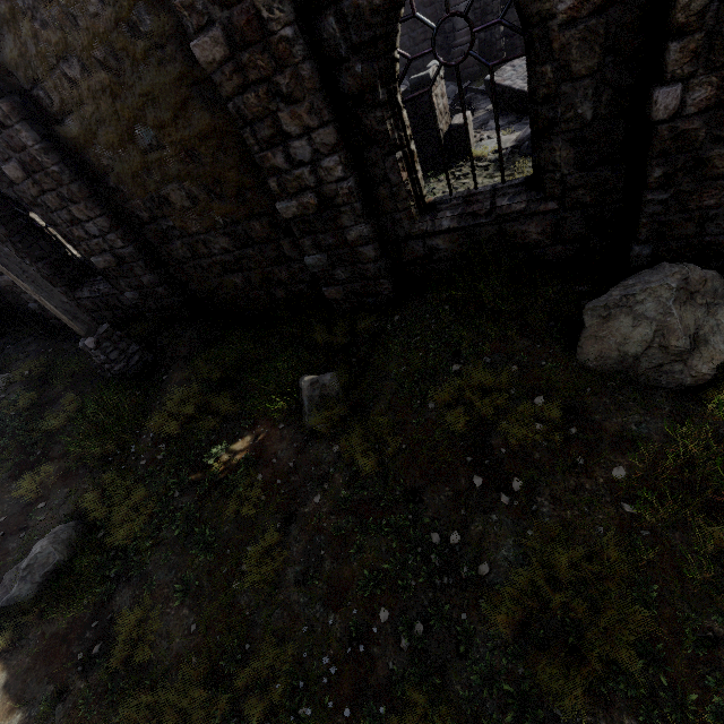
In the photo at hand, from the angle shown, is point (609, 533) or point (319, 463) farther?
point (319, 463)

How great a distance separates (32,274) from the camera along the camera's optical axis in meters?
6.59

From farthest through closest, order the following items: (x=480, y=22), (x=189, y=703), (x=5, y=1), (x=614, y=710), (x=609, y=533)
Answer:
(x=480, y=22)
(x=5, y=1)
(x=189, y=703)
(x=609, y=533)
(x=614, y=710)

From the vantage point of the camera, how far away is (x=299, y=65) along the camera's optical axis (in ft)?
13.5

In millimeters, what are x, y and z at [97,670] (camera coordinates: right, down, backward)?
(-3195, 3729, -4379)

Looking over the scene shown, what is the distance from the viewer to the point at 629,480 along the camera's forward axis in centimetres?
311

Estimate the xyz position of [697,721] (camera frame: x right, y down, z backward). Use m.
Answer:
(2.12, 2.27, -2.29)

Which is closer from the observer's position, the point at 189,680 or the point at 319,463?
the point at 189,680

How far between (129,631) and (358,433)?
12.1 ft

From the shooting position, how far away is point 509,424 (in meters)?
4.10

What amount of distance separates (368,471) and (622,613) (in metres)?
2.71

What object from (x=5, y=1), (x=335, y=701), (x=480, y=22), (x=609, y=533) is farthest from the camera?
(x=480, y=22)

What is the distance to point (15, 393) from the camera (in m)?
9.07

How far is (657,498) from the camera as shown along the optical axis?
10.2 feet

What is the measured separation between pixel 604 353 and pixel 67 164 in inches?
359

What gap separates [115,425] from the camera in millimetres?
6652

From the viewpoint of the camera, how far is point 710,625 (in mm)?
2555

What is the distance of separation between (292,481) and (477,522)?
2.68 m

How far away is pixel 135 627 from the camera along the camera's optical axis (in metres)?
4.46

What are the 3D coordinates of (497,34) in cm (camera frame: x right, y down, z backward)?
(523, -1267, -1400)

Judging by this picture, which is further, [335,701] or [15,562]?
[15,562]

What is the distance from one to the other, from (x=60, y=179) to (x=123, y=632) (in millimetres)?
7455

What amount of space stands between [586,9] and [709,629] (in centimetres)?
515
